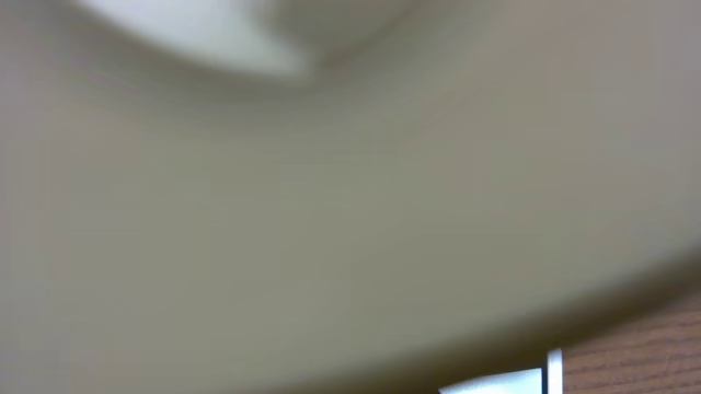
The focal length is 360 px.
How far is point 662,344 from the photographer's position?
0.122m

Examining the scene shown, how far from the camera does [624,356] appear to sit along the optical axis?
121 millimetres

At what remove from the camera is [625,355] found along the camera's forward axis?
4.78 inches

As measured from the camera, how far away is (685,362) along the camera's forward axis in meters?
0.123

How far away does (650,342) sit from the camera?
122 mm
